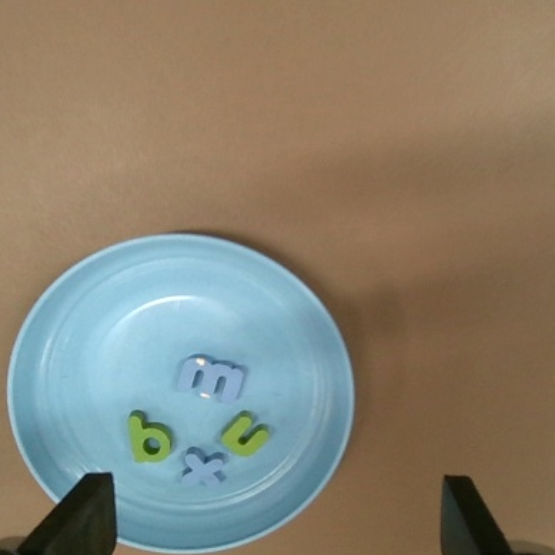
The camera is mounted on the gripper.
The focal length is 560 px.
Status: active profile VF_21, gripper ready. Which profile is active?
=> VF_21
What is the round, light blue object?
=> A plate
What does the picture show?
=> A gripper's two dark fingers are at the bottom edge of a view of a light blue plate holding four small letters on a brown surface.
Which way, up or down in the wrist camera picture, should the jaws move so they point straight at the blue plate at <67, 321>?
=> Up, in the camera frame.
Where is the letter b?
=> The letter b is on the plate, to the left of the letter x.
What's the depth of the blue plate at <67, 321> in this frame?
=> That's 0.322 m.
